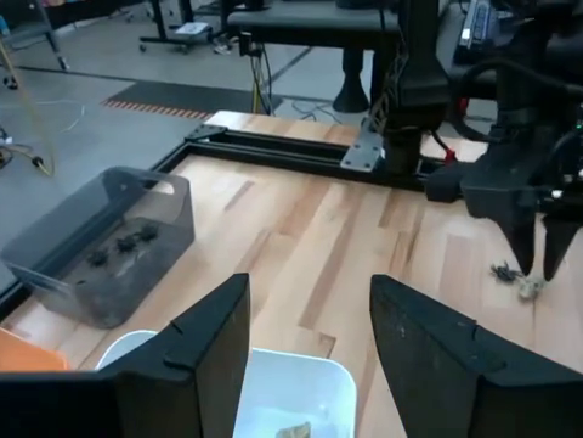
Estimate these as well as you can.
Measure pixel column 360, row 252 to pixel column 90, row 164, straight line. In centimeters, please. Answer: 239.2 cm
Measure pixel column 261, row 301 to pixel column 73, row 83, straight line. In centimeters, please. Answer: 401.8 cm
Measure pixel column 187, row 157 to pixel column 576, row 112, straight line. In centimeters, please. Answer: 56.2 cm
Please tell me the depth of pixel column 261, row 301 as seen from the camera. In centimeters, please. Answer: 43.8 cm
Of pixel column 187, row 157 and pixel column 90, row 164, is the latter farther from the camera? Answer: yes
